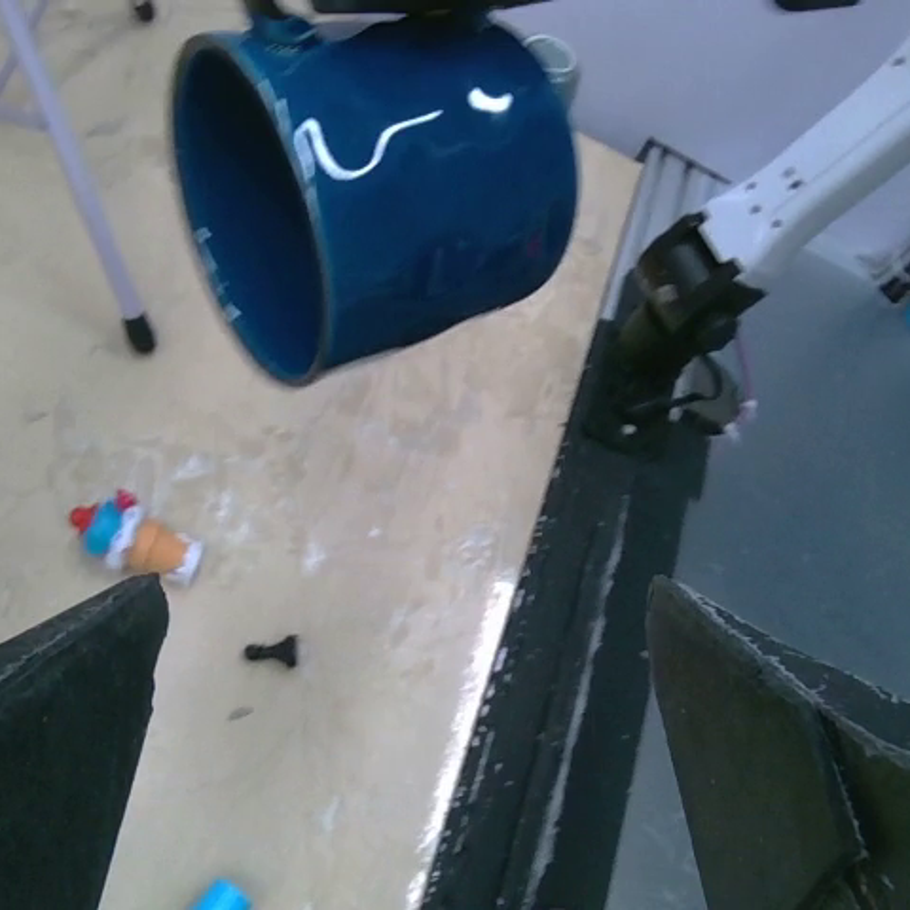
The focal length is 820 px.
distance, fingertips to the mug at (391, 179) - 3 inches
